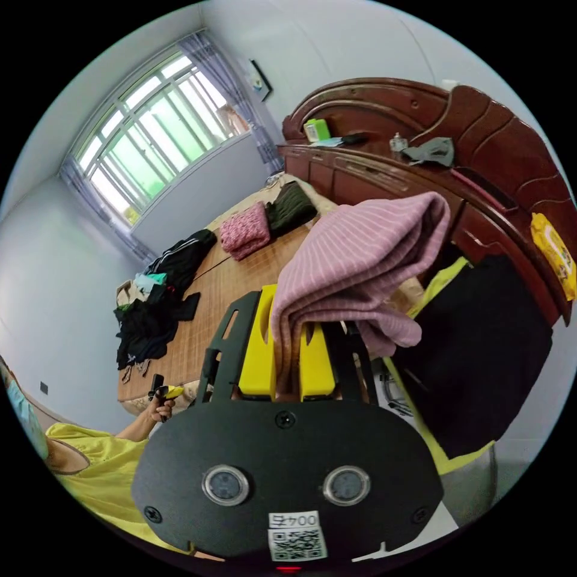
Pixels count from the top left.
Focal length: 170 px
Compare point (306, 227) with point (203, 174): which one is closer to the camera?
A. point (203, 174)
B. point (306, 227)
B

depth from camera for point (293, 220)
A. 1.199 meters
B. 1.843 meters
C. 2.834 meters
A

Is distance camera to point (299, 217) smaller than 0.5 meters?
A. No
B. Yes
A

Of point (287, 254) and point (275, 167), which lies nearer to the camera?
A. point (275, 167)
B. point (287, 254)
B

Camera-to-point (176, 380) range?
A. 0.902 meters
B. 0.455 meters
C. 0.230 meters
A

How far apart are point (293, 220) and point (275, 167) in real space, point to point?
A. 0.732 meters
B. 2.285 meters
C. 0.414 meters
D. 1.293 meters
B

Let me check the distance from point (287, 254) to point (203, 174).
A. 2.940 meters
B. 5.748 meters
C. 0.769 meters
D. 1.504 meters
A

